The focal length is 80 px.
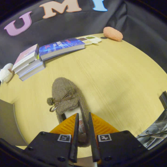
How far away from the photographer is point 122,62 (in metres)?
0.322

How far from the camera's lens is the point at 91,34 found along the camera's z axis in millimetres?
663

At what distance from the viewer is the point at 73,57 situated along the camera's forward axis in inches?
15.00

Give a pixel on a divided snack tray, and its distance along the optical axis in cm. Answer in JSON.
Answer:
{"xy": [89, 40], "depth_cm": 48.2}

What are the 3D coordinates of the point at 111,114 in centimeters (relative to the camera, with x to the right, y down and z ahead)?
(8.6, 10.6, 20.1)

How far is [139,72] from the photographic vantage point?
0.275 metres

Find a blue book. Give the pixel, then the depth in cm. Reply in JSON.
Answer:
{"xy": [61, 47], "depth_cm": 37.4}

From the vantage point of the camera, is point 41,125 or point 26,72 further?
point 26,72

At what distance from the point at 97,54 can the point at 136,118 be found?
0.378m

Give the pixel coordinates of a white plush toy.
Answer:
(6, 74)

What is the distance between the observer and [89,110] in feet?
0.717

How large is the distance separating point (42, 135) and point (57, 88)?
161 mm

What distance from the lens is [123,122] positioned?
7.03 inches

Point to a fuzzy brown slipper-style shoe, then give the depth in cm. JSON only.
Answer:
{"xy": [65, 95], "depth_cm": 18.4}

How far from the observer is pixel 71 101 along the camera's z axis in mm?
172

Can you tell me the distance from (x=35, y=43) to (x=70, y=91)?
734mm

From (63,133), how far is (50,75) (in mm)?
308

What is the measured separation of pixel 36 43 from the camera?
542 mm

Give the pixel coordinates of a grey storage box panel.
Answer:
(1, 118)

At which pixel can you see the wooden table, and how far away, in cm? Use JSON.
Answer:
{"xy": [120, 76], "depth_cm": 27.5}

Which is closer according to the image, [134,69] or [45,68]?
[134,69]

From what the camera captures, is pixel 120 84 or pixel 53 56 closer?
pixel 120 84

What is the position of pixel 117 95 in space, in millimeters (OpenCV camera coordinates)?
(113, 47, 233)
